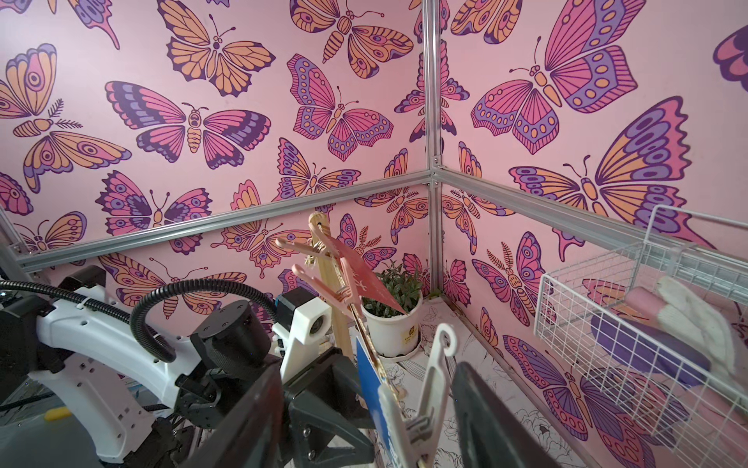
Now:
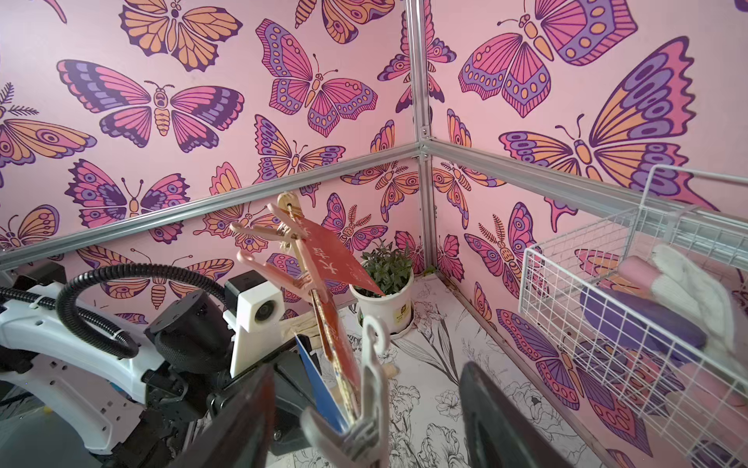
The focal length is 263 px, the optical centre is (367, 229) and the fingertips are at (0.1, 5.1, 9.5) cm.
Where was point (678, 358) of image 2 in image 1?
[685, 380]
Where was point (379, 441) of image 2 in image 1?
[432, 437]
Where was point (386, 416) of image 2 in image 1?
[441, 416]
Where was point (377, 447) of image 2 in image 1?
[428, 442]
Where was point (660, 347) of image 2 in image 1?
[669, 370]
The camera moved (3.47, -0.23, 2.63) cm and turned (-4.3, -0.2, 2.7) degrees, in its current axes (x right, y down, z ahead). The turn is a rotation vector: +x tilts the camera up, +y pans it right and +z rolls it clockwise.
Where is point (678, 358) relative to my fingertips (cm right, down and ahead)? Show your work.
Match in image 1: (685, 380)
Lens distortion: small, but non-square pixels can throw off triangulation
Estimated depth ~ 20.4 cm
Right of the camera ~ 24.2 cm
Down from the camera ~ 9.3 cm
Offset = (right, down, depth) - fingertips = (24.2, 9.3, 20.4) - (0.1, 5.1, 9.5) = (24.1, 4.2, 10.9) cm
Between the fingers? no
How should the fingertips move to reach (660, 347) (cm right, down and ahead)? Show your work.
Match in image 1: (669, 370)
Lens distortion: small, but non-square pixels can throw off triangulation
Estimated depth ~ 21.2 cm
Right of the camera ~ 23.7 cm
Down from the camera ~ 8.9 cm
Offset = (right, down, depth) - fingertips = (23.7, 8.9, 21.2) - (0.1, 5.1, 9.5) = (23.6, 3.8, 11.7) cm
Between the fingers? no
